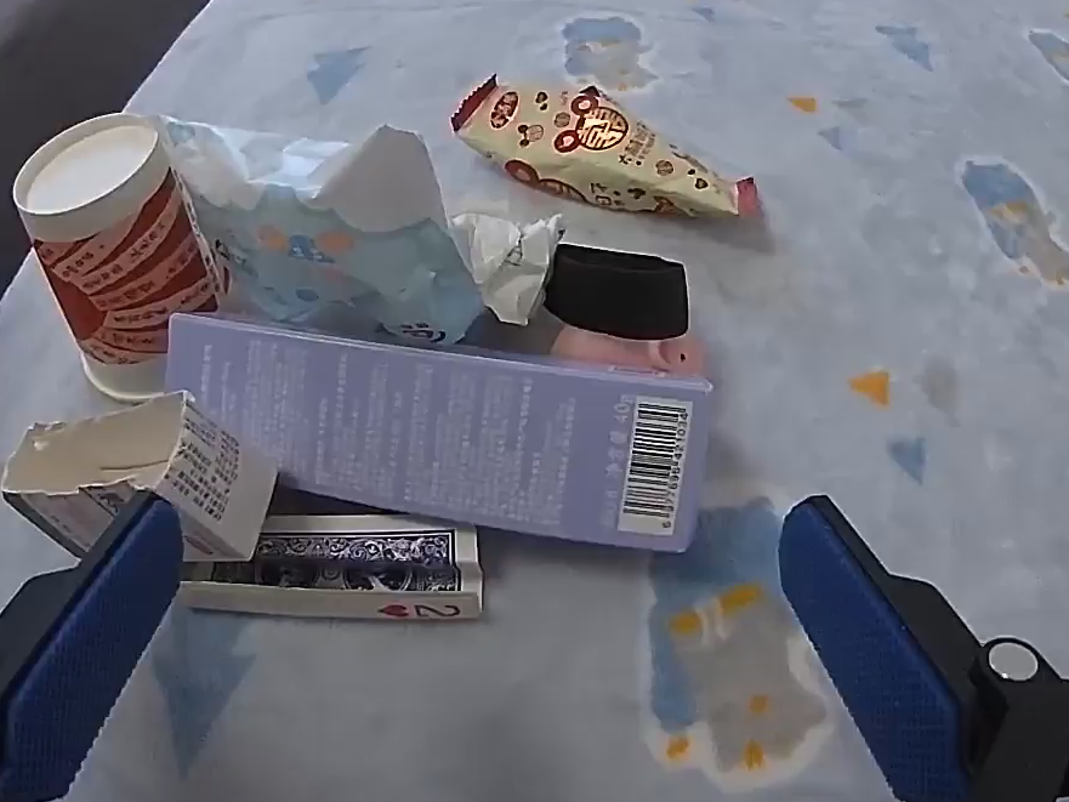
[INFO] closest to lens, the purple box or the snack wrapper near (573,144): The purple box
[INFO] the snack wrapper near (573,144) width, estimated: 40 mm
[INFO] real distance the purple box near (539,445) to the red-and-white cup near (101,205): 142 mm
[INFO] camera-to-red-and-white cup distance: 197 mm
